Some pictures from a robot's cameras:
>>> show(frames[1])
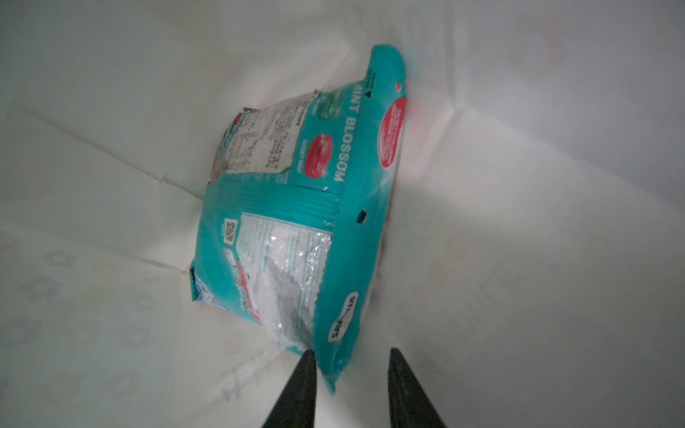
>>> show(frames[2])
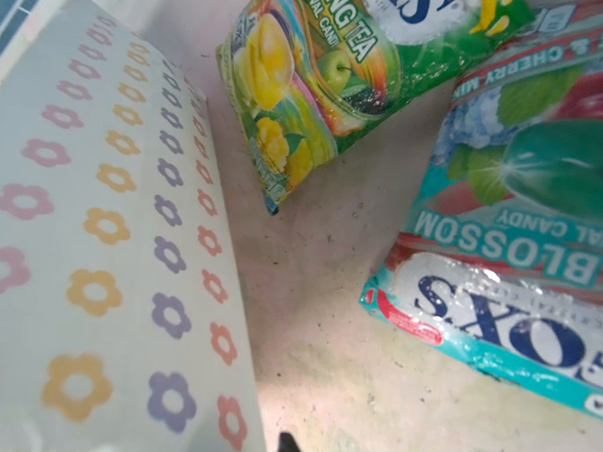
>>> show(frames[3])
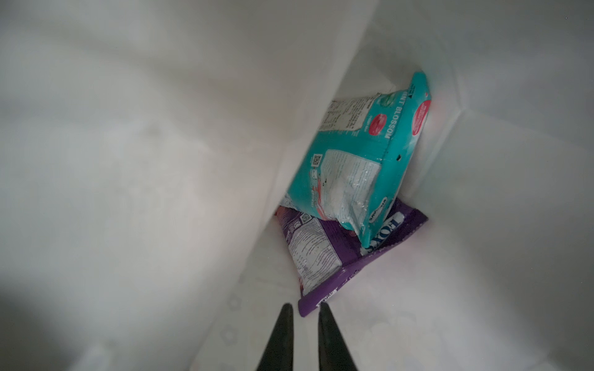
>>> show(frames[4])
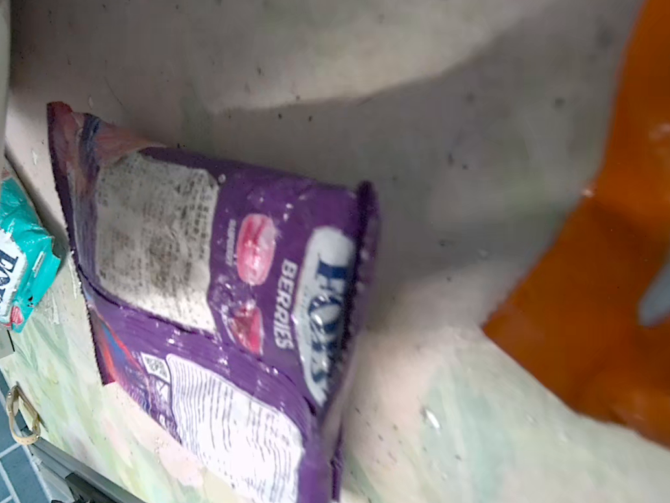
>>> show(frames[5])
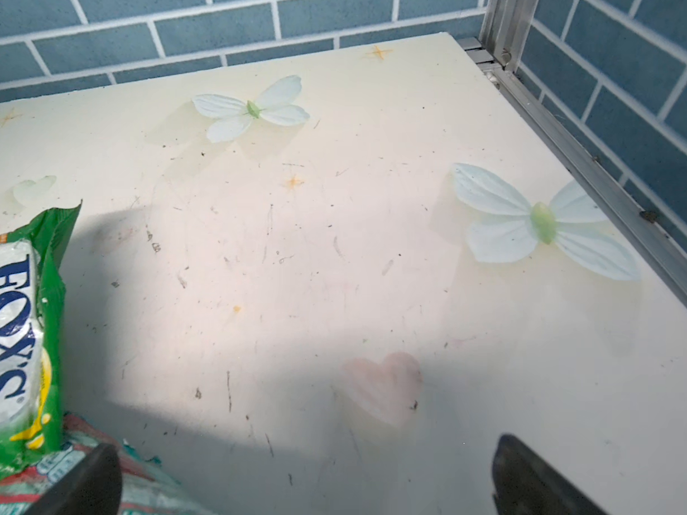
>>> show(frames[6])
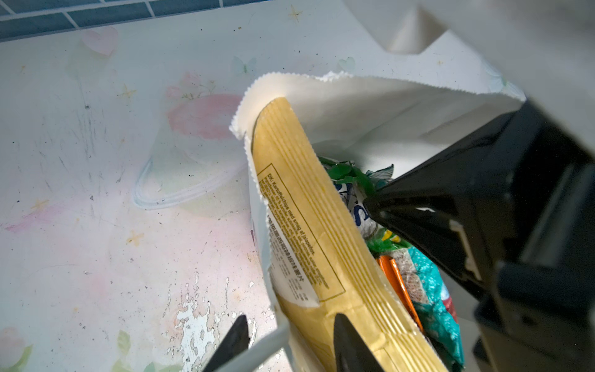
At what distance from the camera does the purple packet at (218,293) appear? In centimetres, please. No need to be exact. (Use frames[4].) 12 cm
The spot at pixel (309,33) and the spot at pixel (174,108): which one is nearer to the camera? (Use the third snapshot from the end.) the spot at pixel (309,33)
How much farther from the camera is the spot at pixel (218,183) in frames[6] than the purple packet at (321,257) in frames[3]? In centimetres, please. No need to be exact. 14 cm
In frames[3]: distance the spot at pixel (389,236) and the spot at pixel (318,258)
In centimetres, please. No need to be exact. 7 cm
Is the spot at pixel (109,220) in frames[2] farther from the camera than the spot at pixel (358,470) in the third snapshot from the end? no
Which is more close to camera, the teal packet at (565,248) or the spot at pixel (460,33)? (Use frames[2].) the teal packet at (565,248)
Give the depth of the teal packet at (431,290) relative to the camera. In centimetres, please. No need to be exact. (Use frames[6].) 15 cm
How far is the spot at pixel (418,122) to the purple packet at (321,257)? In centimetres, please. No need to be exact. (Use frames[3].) 14 cm
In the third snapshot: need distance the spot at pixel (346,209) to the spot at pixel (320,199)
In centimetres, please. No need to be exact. 3 cm
